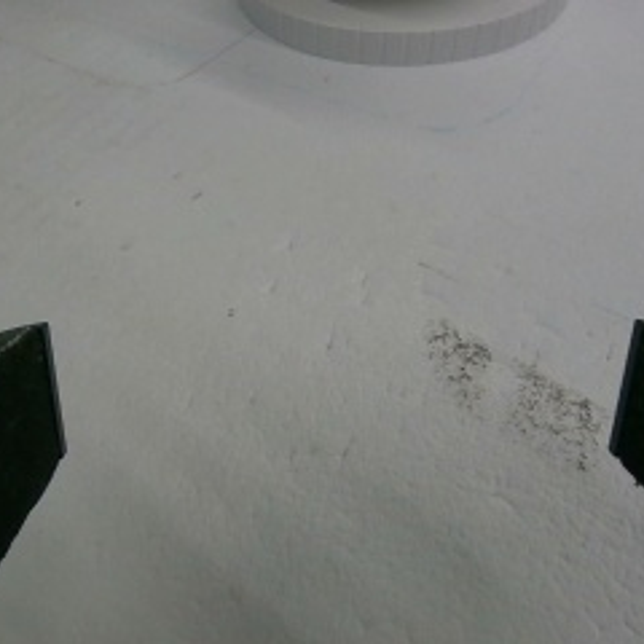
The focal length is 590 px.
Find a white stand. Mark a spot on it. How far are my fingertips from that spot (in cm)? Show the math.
Where the fingertips would meet: pixel (319, 355), depth ≈ 11.2 cm
White stand: pixel (371, 33), depth ≈ 24.8 cm
Forward = object depth - fingertip depth = 24.8 - 11.2 = 13.6 cm
Right of the fingertips ≈ 3.3 cm
Down from the fingertips ≈ -12.9 cm
Straight-line distance = √(forward² + right² + down²) = √(13.6² + 3.3² + (-12.9)²) = 19.0 cm
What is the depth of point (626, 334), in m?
0.165
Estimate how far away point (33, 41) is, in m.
0.290
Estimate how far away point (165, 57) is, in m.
0.272
